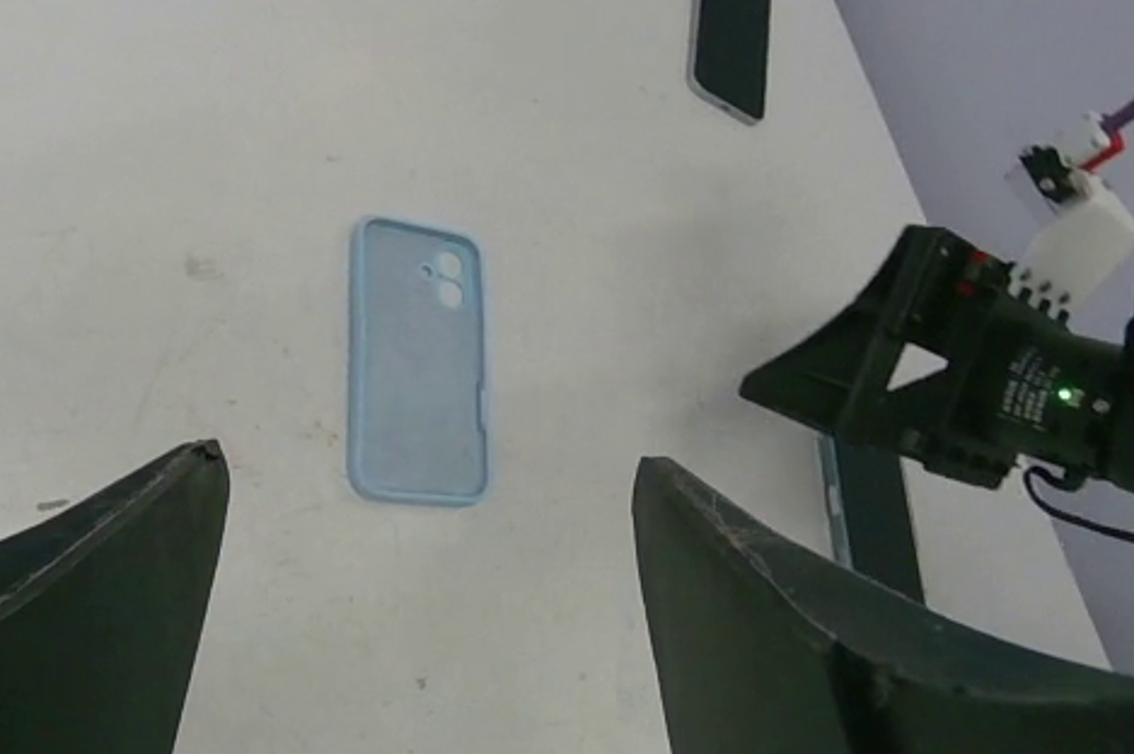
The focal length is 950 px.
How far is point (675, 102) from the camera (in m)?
0.668
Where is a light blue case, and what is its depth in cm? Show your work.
Pixel: (417, 279)
Edges: (418, 225), (418, 503)
Size in pixels = 503 - 225 = 278 px
Actual size ≈ 15.3 cm
Depth = focal length * actual size / size in pixels = 950 * 15.3 / 278 = 52.3 cm
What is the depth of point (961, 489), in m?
0.699
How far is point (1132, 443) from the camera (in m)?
0.357
